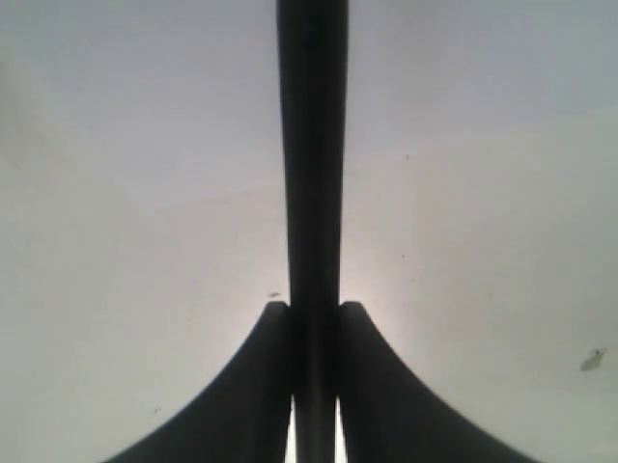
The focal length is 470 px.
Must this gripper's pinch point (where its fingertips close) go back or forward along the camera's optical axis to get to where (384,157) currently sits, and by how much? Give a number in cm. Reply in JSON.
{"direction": "forward", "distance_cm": 3.0}

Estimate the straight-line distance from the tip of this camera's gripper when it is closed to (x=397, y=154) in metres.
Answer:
0.063

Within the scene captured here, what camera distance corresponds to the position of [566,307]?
0.194 metres

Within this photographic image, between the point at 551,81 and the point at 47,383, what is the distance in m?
0.302

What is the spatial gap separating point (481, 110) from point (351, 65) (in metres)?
0.039

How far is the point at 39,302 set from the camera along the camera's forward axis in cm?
22.5

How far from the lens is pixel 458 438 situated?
6.4cm

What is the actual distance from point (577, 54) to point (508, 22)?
21 mm

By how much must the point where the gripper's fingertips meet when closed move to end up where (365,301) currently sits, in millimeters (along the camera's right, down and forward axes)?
(23, 7, 83)

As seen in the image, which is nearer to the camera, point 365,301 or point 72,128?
point 72,128

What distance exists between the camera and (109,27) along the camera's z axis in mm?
127

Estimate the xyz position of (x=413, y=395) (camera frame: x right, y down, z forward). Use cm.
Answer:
(1.7, 3.0, 7.6)

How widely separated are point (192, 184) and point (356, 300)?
8.6 centimetres

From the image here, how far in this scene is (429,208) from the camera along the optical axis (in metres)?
0.163

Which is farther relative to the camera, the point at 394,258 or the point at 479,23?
the point at 394,258

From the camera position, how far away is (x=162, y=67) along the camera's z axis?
0.439 ft

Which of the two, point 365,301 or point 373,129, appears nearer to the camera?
point 373,129

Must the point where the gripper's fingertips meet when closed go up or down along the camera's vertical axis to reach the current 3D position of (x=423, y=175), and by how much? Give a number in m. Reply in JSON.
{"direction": "up", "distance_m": 0.043}

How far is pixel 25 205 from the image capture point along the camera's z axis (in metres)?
0.179

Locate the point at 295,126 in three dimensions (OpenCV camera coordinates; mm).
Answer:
(-2, -15, 86)

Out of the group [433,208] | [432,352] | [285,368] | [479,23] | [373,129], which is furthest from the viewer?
[432,352]

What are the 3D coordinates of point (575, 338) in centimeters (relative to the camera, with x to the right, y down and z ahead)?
(11.6, 5.6, 20.8)

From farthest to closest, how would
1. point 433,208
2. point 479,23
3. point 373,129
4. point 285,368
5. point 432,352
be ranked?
1. point 432,352
2. point 433,208
3. point 373,129
4. point 479,23
5. point 285,368

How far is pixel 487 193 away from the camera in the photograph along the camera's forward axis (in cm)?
15.6

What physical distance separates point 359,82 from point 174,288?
12.6cm

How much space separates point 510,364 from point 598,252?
8.0 cm

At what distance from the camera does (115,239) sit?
0.189 metres
